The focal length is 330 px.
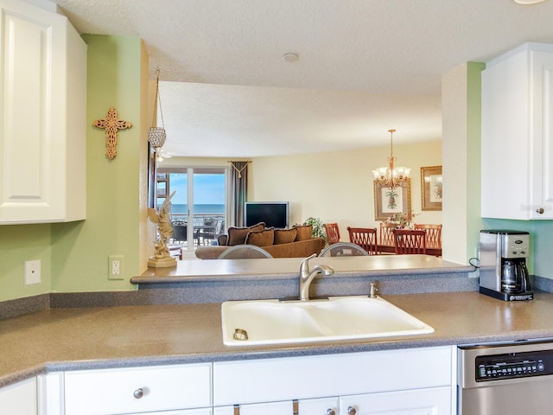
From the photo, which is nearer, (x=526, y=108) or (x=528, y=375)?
(x=528, y=375)

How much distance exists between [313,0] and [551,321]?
5.56 feet

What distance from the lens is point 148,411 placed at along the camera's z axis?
43.2 inches

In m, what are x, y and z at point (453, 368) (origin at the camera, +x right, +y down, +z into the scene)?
(0.68, 0.62, 1.26)

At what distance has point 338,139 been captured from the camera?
5.46 metres

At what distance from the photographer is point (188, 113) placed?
155 inches

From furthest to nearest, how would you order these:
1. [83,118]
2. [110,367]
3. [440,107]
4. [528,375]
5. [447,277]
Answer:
[440,107] → [447,277] → [83,118] → [528,375] → [110,367]

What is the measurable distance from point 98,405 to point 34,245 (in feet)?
2.86

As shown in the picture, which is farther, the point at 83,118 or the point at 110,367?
the point at 83,118

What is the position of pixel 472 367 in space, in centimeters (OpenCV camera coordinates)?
(75, 61, 125)

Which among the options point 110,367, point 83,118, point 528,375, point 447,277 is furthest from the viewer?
point 447,277

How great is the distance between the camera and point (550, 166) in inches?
64.7

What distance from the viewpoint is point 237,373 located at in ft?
3.74

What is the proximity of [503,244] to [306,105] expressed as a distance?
8.05 ft

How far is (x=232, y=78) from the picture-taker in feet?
7.02

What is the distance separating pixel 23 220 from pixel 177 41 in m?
1.10

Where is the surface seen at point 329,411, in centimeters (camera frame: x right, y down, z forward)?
(19, 73, 117)

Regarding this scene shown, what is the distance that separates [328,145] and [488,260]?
4.44 meters

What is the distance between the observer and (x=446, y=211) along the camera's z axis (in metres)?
2.07

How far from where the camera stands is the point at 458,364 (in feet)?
4.13

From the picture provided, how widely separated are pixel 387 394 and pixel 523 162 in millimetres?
1330

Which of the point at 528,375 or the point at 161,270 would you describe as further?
the point at 161,270

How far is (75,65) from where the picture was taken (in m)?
1.49
